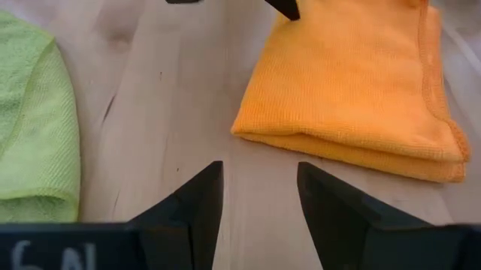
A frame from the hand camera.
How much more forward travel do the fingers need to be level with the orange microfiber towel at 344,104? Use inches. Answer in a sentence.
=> The approach-axis offset between the TCP and the orange microfiber towel at 344,104 is 3.2 inches.
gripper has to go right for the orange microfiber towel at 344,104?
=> yes
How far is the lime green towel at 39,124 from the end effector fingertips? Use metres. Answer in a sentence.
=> The gap between the jaw tips and the lime green towel at 39,124 is about 0.169 metres.
